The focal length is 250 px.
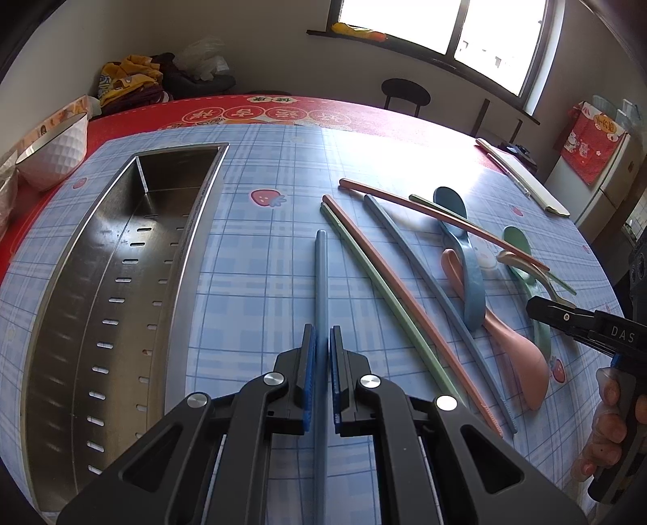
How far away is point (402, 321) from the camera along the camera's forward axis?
0.14 m

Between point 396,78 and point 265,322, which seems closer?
point 265,322

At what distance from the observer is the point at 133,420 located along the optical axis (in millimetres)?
82

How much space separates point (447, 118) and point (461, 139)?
2.967 ft

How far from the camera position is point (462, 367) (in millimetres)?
125

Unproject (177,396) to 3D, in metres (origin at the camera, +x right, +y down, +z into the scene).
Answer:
(-0.062, 0.055, 0.084)

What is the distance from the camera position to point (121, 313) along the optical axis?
11.6 cm

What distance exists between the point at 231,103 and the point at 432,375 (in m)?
0.51

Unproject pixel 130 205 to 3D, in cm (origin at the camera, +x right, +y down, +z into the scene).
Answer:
(-16.2, -5.4, 16.1)

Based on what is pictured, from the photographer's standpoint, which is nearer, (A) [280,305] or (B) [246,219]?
(A) [280,305]

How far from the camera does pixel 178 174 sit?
7.13 inches

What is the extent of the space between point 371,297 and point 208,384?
0.11 m

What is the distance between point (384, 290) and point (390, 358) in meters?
0.04

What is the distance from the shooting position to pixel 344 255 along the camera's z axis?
172 mm

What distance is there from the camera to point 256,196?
0.655ft

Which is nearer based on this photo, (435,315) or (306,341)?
(306,341)

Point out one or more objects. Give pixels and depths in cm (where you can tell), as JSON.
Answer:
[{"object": "bench", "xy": [263, 162], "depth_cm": 23.6}, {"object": "blue chopstick", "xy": [322, 283], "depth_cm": 15.1}, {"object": "steel tray", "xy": [73, 307]}]

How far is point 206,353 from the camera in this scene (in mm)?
115
